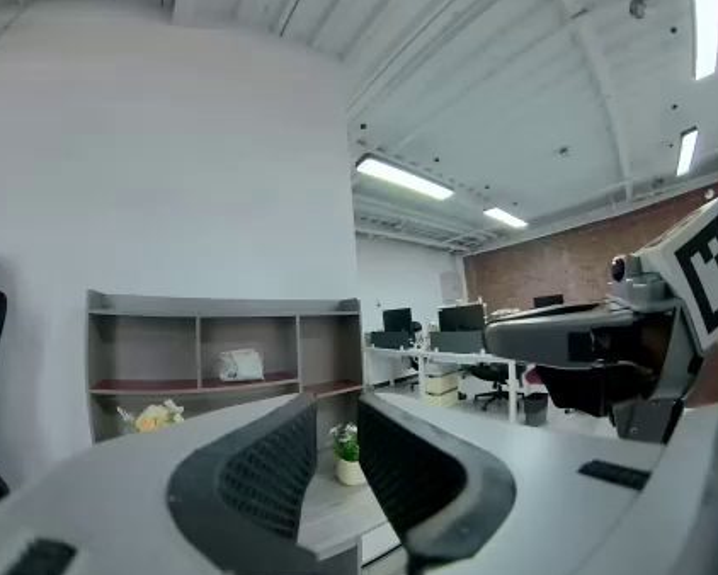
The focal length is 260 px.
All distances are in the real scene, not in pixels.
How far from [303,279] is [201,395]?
55.1 cm

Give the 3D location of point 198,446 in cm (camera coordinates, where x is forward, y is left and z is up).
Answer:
(6.3, 4.7, -4.9)

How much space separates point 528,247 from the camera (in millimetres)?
4843

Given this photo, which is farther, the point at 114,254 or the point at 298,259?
the point at 298,259

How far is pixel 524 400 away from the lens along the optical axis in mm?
2392

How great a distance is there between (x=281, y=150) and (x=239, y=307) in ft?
2.297

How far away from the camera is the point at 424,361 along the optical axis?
3.347m

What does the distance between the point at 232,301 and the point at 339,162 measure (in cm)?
84.0

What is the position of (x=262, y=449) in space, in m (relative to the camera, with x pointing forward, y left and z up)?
(0.073, 0.030, -0.054)

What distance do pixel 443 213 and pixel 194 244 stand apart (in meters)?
4.048

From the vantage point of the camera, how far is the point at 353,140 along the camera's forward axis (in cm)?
224.8

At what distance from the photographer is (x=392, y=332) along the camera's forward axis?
3.685m

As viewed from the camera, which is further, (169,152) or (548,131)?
(548,131)

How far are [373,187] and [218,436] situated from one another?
337.5cm

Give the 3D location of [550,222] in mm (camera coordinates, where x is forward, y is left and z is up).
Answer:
(4429, -3814, 1232)

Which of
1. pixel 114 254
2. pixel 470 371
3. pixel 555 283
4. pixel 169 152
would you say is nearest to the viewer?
pixel 114 254

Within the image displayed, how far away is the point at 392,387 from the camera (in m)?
4.230

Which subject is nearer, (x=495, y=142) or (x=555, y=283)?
(x=495, y=142)

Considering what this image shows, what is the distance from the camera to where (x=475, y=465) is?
51 millimetres

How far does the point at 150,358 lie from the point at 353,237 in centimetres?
92.4

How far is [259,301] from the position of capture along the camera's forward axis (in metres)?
0.865

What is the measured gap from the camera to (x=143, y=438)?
6.1 cm

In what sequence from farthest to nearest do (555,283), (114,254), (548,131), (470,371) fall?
(555,283) → (470,371) → (548,131) → (114,254)
